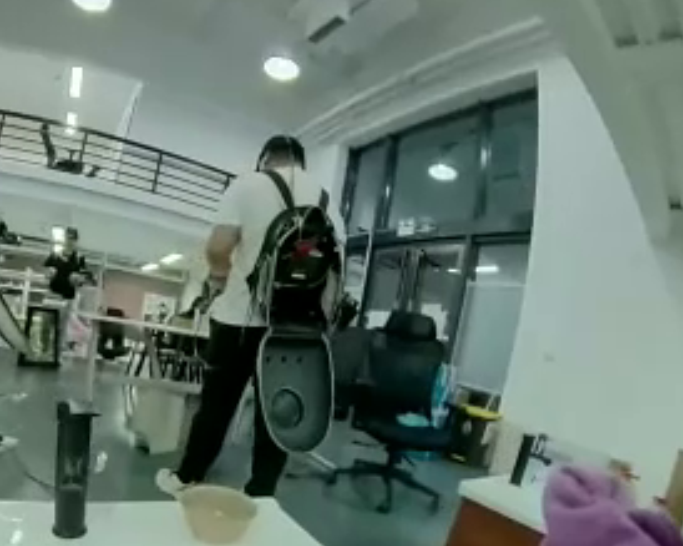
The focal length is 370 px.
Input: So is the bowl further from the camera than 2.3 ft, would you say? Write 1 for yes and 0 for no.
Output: 0
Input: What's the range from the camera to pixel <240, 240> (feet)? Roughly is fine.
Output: 4 ft
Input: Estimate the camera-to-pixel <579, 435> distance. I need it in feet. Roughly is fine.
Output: 10 ft
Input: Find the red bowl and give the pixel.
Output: red bowl not visible
